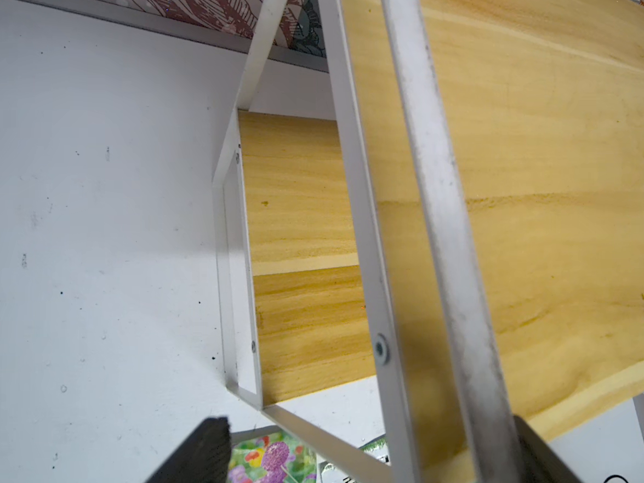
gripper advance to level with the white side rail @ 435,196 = 13 mm.
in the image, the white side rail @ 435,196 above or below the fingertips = Above.
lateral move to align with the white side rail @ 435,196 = Right 16 mm.
